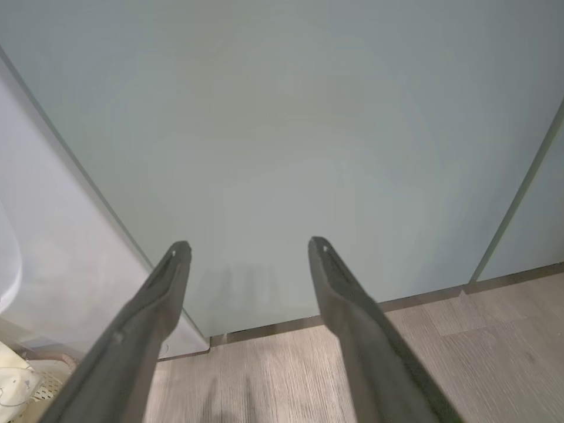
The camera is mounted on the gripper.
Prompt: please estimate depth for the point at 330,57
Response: 19.9 centimetres.

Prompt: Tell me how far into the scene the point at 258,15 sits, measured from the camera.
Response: 17.2 centimetres.

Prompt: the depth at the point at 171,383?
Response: 47.4 centimetres.

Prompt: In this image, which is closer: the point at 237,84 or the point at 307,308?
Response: The point at 237,84.

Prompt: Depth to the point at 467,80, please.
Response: 23.2 centimetres.

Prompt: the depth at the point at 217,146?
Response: 22.6 centimetres.

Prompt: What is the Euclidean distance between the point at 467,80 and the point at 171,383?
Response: 57.3 centimetres.

